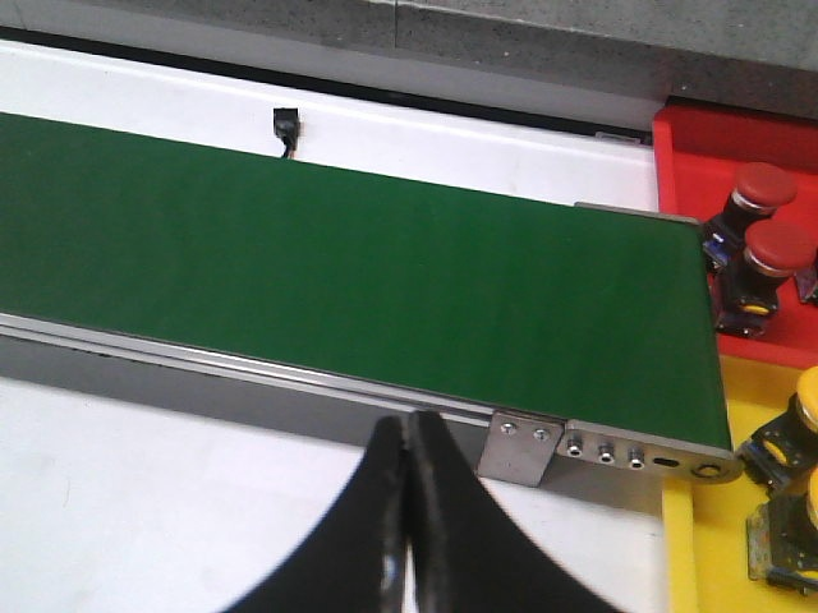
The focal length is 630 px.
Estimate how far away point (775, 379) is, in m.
0.37
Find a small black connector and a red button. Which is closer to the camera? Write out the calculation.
Small black connector: at (285, 118), depth ≈ 52.0 cm
Red button: at (762, 181), depth ≈ 39.6 cm
Depths: 39.6 < 52.0
Closer to the camera: red button
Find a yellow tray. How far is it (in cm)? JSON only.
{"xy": [706, 516], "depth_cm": 33.5}
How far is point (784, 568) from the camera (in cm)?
29.1
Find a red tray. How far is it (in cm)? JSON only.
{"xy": [699, 141], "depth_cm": 52.1}
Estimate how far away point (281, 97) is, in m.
0.56
